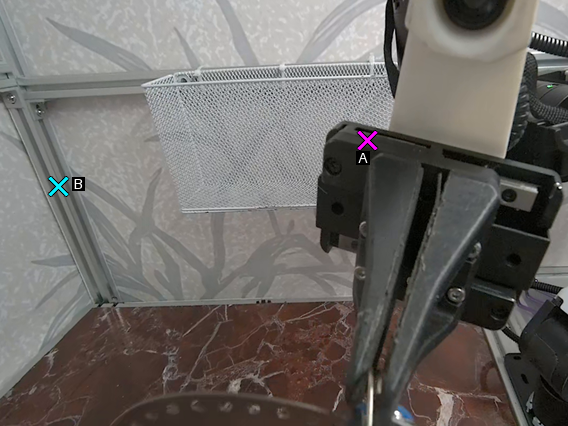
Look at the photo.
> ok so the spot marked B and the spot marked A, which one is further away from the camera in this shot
The spot marked B.
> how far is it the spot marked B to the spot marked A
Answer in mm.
723mm.
